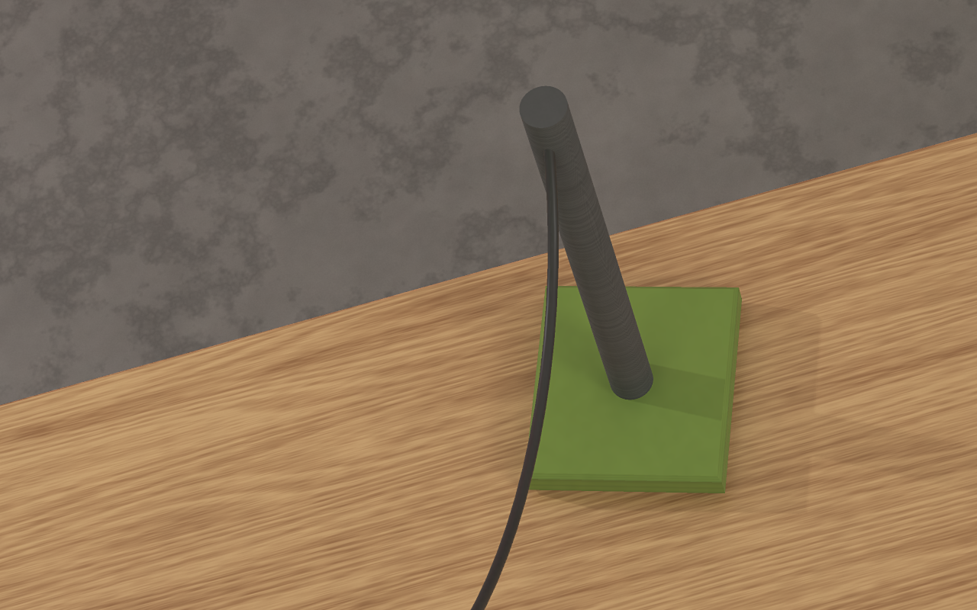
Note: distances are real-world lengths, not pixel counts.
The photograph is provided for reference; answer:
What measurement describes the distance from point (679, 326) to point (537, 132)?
23.2 cm

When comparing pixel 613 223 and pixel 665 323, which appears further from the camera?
pixel 613 223

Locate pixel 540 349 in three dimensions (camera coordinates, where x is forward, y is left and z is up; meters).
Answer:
(1.905, -0.023, -0.019)

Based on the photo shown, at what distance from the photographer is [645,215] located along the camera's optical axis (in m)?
2.847

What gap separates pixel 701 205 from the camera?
9.327 feet

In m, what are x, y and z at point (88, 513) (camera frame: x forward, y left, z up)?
(1.922, 0.175, -0.092)

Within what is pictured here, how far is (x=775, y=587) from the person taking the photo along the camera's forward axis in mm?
1847

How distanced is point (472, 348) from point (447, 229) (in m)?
0.943

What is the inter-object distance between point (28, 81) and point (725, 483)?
1207 mm

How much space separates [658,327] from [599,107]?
39.47 inches

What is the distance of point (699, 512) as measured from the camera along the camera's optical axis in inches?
73.63

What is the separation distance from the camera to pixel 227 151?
2.927m

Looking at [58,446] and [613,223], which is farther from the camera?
[613,223]

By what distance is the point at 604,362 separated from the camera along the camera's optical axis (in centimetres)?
186.3

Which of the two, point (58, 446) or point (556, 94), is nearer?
point (556, 94)

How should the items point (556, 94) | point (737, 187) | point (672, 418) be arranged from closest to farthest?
point (556, 94) → point (672, 418) → point (737, 187)

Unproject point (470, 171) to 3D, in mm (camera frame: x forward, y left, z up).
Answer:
(2886, 12, 88)

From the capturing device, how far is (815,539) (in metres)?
1.854

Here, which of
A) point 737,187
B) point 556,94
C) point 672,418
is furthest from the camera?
point 737,187

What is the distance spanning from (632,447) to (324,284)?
3.308 feet

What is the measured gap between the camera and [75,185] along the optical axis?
115.56 inches

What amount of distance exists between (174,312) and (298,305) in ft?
0.274

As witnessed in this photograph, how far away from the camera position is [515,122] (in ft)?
9.507
